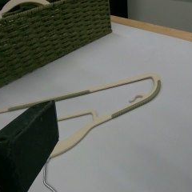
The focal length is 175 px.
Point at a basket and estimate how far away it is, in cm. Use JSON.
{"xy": [32, 44], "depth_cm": 37.5}
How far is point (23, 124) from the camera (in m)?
0.07
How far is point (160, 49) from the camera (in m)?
0.42
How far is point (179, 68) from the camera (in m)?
0.36
